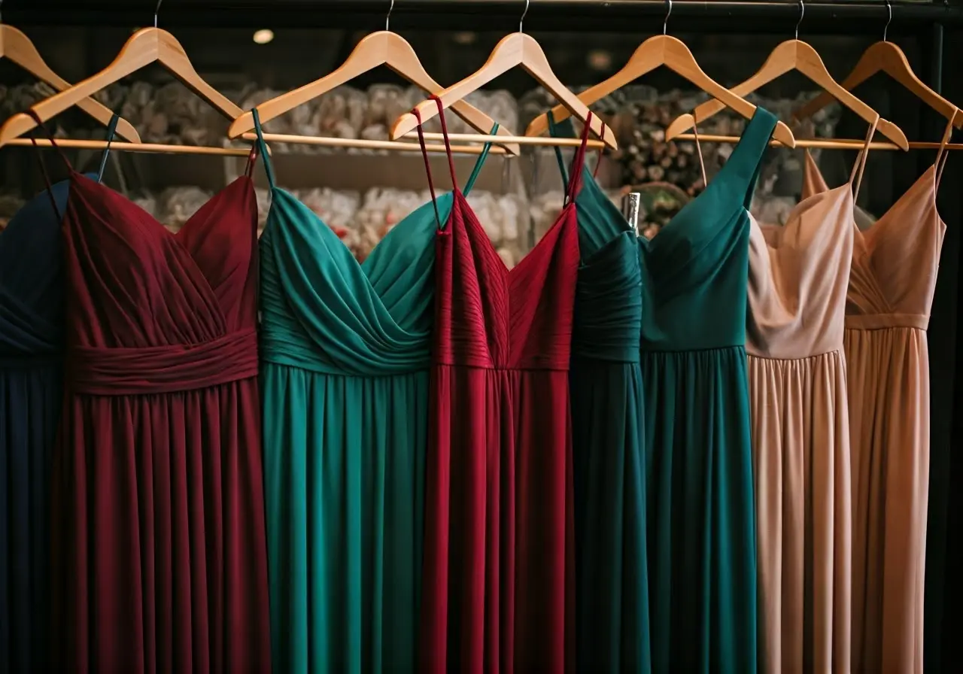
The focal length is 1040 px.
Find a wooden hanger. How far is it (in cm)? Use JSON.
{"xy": [357, 66], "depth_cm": 157.3}
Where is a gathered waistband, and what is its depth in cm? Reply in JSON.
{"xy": [162, 367], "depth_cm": 151.6}
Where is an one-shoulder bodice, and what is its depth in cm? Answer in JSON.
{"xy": [705, 258], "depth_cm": 163.0}
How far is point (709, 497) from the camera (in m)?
1.627
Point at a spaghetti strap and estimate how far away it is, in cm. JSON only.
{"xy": [429, 171], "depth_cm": 152.8}
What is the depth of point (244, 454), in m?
1.563
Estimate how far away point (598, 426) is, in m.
1.637
